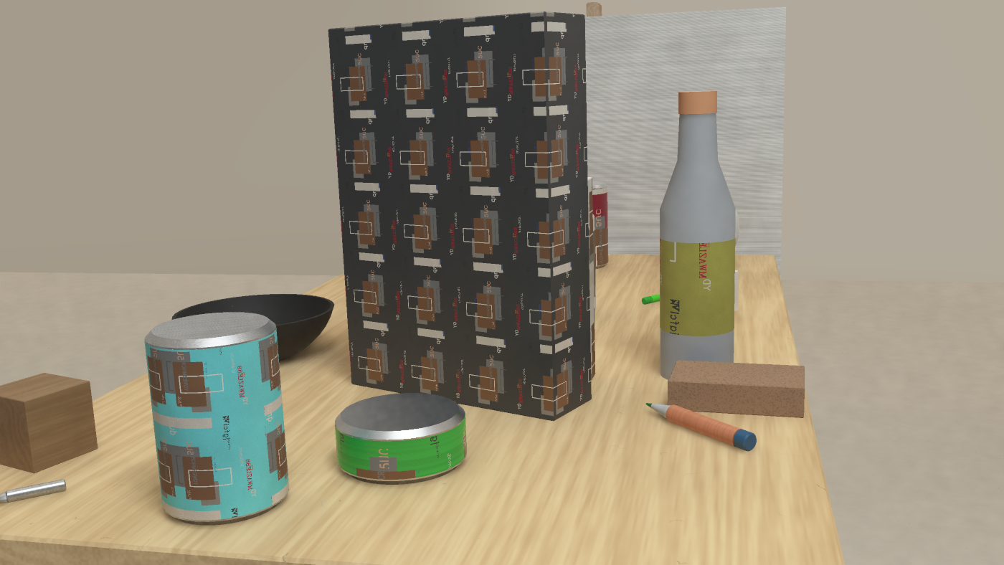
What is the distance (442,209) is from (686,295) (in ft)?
0.674

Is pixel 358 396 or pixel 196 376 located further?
pixel 358 396

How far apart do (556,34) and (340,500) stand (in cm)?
34.1

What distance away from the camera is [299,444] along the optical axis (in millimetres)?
696

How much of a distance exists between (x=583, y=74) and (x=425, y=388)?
0.271 meters

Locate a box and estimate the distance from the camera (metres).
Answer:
[738,388], 0.721 metres

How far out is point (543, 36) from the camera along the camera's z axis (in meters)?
0.670

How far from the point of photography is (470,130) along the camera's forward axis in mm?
717

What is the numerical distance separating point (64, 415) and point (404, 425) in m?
0.242

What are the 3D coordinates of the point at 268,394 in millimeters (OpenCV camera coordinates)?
(-135, 65, 574)

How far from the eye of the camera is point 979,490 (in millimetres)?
2602

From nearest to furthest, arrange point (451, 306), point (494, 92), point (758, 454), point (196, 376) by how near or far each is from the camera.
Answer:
point (196, 376) < point (758, 454) < point (494, 92) < point (451, 306)

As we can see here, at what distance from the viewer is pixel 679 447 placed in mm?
665

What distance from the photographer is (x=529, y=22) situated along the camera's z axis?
2.213 feet

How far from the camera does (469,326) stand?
2.463 feet

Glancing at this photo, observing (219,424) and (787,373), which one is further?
(787,373)

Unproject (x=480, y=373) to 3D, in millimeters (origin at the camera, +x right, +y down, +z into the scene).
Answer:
(-17, 69, 753)

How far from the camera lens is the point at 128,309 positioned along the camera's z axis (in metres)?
5.173

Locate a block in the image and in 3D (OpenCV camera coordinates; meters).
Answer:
(45, 421), at (-0.304, 0.093, 0.662)
